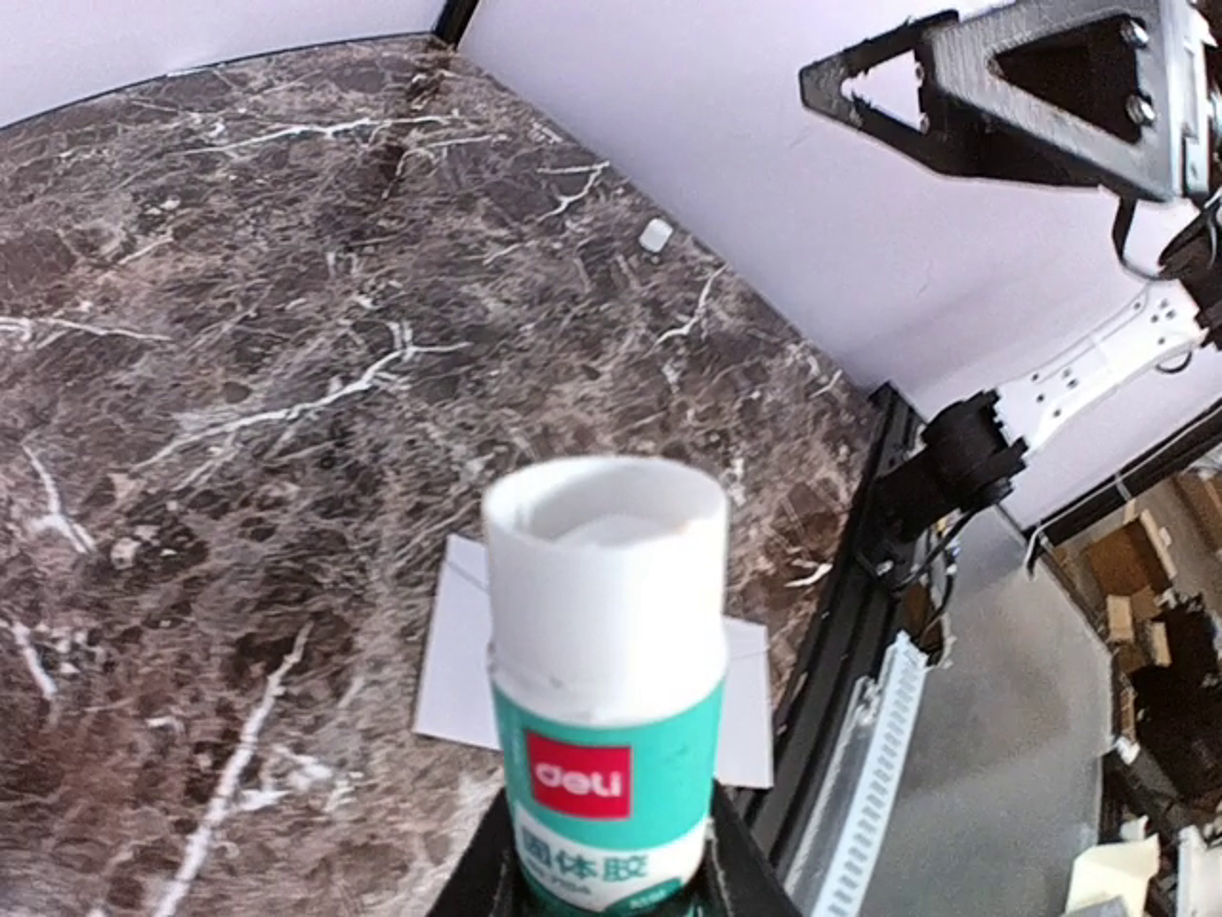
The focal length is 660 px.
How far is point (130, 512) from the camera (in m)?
0.263
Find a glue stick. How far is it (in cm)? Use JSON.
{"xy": [583, 663], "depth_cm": 5.0}
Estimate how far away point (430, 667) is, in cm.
30.2
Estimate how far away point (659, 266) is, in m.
0.607
